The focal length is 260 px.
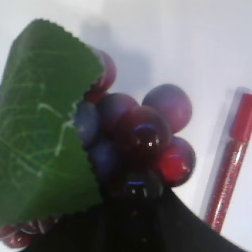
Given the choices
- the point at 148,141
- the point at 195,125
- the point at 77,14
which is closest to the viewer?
the point at 148,141

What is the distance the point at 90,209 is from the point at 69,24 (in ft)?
0.431

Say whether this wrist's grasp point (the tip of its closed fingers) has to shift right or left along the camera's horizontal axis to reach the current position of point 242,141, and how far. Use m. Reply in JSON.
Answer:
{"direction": "right", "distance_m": 0.081}

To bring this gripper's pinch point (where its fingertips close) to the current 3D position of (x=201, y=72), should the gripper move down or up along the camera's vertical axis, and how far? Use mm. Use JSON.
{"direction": "up", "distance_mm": 66}

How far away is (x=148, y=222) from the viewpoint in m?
0.084

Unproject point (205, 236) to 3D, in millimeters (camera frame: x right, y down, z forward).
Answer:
(21, 29, 69)

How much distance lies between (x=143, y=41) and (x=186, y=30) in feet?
0.099

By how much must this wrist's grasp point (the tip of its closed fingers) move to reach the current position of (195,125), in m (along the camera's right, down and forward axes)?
(0.051, -0.028, 0.073)

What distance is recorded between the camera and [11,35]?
6.77 inches

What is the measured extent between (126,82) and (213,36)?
66 mm

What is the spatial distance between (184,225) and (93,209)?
2.8cm

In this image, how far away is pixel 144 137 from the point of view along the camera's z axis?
0.083m

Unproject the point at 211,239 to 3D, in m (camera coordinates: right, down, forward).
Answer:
(0.022, 0.029, 0.067)

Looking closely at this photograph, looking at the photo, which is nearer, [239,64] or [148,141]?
[148,141]

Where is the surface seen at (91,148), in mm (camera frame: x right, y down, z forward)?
(-12, 8, 90)

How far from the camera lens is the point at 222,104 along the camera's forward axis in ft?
0.625

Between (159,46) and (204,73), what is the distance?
0.038 meters

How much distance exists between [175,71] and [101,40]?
0.055 meters

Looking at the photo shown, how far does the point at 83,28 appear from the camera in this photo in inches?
6.77

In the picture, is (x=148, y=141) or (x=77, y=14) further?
(x=77, y=14)

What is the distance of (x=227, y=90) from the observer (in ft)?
0.616

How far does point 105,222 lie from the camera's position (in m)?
0.078

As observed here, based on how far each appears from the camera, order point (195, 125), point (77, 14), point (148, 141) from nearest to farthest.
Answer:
point (148, 141)
point (77, 14)
point (195, 125)

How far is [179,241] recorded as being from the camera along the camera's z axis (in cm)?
6.6

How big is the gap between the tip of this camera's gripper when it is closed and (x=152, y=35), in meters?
0.106

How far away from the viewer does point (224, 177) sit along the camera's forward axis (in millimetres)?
196

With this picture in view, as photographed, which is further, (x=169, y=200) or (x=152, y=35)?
(x=152, y=35)
